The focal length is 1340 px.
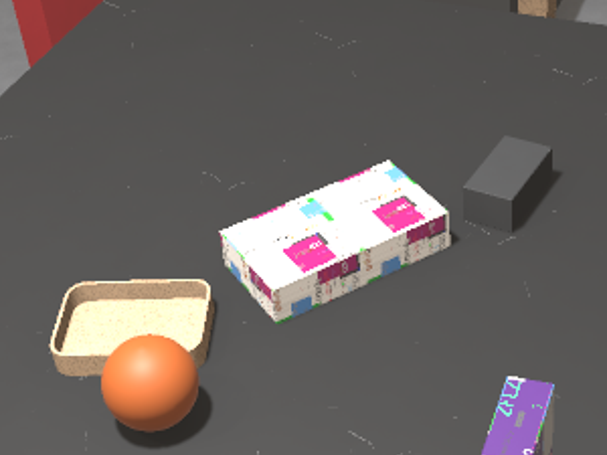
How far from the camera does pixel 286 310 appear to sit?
1075mm

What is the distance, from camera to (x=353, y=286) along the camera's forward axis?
1.100 m

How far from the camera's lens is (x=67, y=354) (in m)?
1.043

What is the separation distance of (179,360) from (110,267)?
0.699 ft

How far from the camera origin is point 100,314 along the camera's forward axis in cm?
110.6

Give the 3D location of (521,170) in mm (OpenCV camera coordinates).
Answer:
(188, -49, 1150)

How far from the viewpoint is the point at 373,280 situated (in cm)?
110.8

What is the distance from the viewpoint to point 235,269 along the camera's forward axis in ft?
3.683

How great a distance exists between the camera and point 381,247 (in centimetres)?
109.4

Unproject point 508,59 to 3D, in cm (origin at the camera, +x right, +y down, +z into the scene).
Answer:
(20.9, -17.1, 136.1)

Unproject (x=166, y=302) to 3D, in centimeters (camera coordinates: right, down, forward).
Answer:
(-11.3, 6.2, 111.0)

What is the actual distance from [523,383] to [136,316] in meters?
0.362

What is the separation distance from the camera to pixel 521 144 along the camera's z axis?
46.47 inches

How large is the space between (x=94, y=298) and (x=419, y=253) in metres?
0.274

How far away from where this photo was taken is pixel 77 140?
131.9 centimetres
